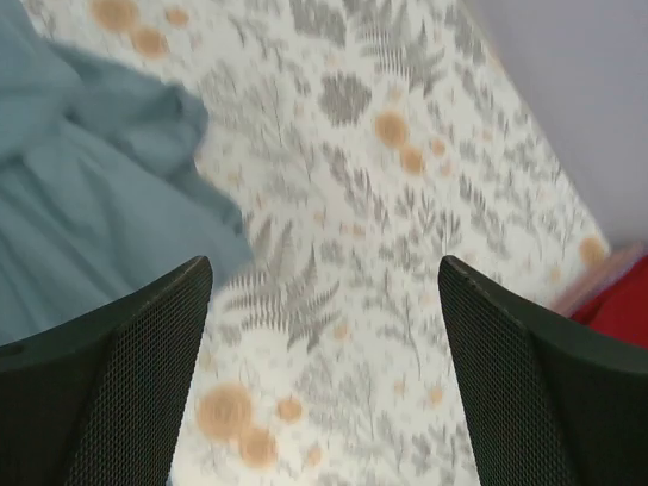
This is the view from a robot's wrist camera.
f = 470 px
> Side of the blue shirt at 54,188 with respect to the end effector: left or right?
left
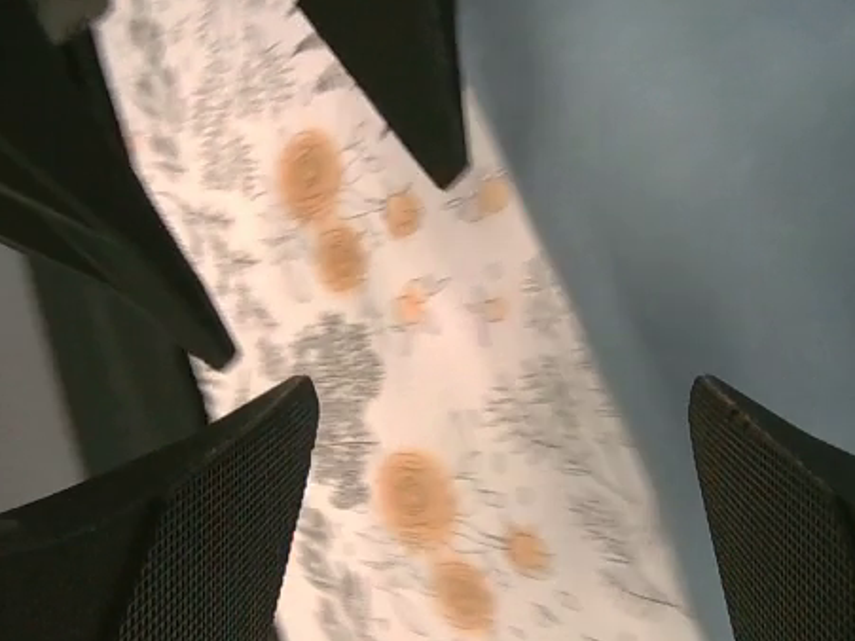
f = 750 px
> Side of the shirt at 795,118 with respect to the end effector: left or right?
right
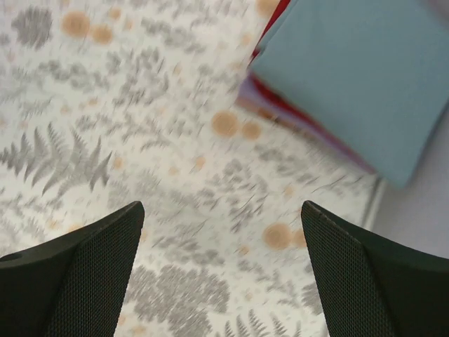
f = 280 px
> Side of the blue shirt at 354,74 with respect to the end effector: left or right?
right
